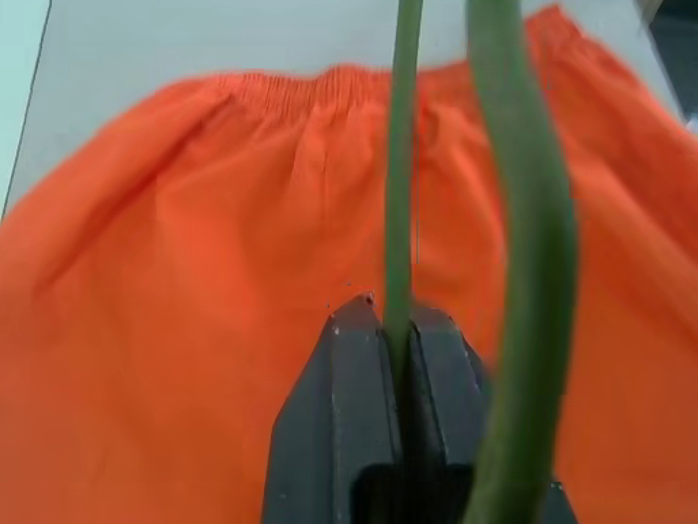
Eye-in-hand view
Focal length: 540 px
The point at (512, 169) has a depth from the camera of seven centimetres.
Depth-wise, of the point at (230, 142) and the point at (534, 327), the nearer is the point at (534, 327).
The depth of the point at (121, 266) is twenty-four centimetres.
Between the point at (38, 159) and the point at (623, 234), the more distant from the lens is the point at (38, 159).
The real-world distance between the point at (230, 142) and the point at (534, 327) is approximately twenty-three centimetres.
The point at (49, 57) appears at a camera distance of thirty-five centimetres.
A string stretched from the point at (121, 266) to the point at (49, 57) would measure twenty centimetres.
